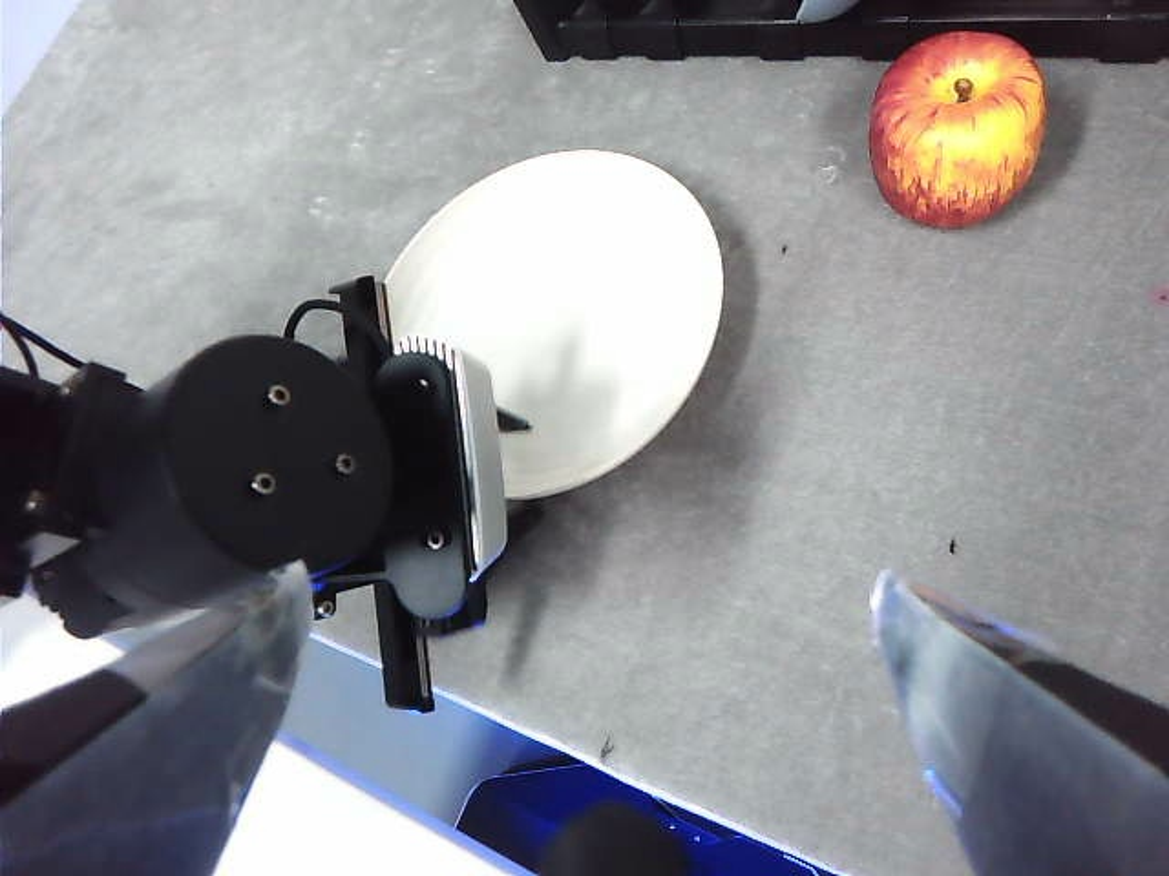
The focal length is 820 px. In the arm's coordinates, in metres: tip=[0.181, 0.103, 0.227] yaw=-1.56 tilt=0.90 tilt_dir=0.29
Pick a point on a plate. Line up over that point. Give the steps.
Plate: pixel (570, 269)
Spot straight below the gripper: (786, 755)
Error right in the picture: about -0.092 m
Error up in the picture: about 0.256 m
Picture right, in the arm's axes = (cos(yaw), sin(yaw)) = (cos(-1.56), sin(-1.56)) = (0.011, -1.000)
Picture up, in the arm's axes = (-sin(yaw), cos(yaw)) = (1.000, 0.011)
Move = error right * picture right + error up * picture up = -0.092 * (0.011, -1.000) + 0.256 * (1.000, 0.011) = (0.255, 0.095) m
Target = tip + move = (0.181, 0.103) + (0.255, 0.095) = (0.436, 0.198) m
Length of the move = sqrt(0.255^2 + 0.095^2) = 0.272 m
Lined up to begin with (within 0.02 m)? 0.272 >= 0.02, so no
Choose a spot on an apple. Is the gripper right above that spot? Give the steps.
Apple: pixel (959, 104)
Spot straight below the gripper: (786, 755)
Error right in the picture: about 0.103 m
Error up in the picture: about 0.233 m
Picture right, in the arm's axes = (cos(yaw), sin(yaw)) = (cos(-1.56), sin(-1.56)) = (0.011, -1.000)
Picture up, in the arm's axes = (-sin(yaw), cos(yaw)) = (1.000, 0.011)
Move = error right * picture right + error up * picture up = 0.103 * (0.011, -1.000) + 0.233 * (1.000, 0.011) = (0.234, -0.100) m
Target = tip + move = (0.181, 0.103) + (0.234, -0.100) = (0.415, 0.003) m
Length of the move = sqrt(0.234^2 + (-0.100)^2) = 0.254 m
Lined up (within 0.02 m)? 0.254 >= 0.02, so no
